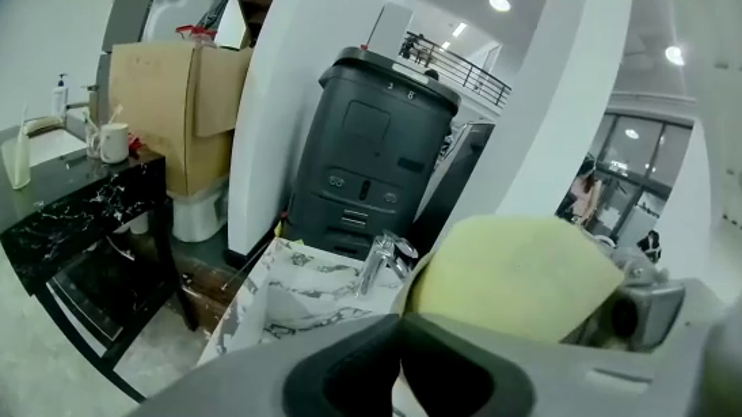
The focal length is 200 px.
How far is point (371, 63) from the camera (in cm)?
57.2
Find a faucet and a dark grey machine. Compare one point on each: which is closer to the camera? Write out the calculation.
Faucet: at (388, 242), depth ≈ 38.6 cm
Dark grey machine: at (381, 120), depth ≈ 70.6 cm
Depths: 38.6 < 70.6
Answer: faucet
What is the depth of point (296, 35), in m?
0.525
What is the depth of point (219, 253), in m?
0.820
